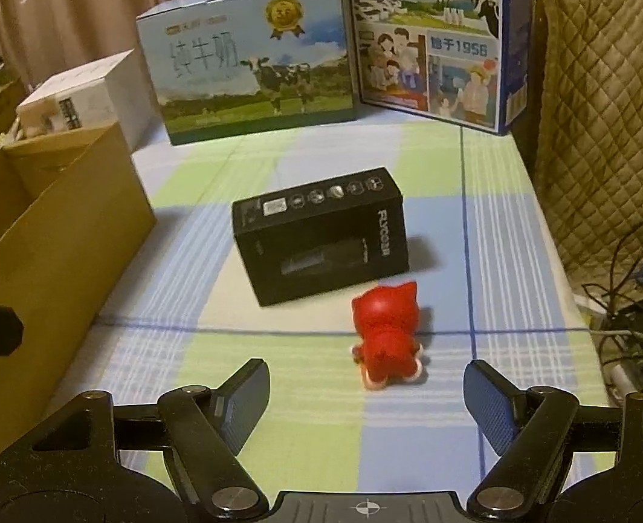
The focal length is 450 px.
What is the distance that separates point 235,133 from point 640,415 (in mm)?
613

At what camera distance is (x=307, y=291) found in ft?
1.20

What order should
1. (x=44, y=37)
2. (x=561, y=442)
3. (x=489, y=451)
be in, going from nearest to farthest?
(x=561, y=442) < (x=489, y=451) < (x=44, y=37)

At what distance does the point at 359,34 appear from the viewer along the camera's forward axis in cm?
55.5

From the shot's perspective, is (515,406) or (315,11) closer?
(515,406)

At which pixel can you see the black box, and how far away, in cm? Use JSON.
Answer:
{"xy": [321, 235], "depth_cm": 33.2}

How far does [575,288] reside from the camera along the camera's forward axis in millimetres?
685

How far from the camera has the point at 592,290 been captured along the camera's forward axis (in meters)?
0.67

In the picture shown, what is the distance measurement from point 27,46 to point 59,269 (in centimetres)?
176.0

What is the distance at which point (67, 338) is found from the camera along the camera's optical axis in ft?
1.15

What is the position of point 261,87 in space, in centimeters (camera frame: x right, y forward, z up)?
(-8.2, 56.4, 22.9)

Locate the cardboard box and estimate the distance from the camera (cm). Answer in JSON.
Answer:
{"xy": [36, 253], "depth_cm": 31.3}

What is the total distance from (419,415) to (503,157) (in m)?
0.33

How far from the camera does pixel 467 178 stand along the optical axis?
46.0cm

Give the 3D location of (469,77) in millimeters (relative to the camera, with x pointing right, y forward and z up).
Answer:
(175, 492, 223)

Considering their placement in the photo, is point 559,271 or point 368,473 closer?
point 368,473

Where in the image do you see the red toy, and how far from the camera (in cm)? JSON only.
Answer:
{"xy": [388, 338], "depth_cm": 28.8}

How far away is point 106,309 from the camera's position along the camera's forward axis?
1.305ft

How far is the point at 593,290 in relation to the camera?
672 millimetres

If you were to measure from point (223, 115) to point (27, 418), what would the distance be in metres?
0.45
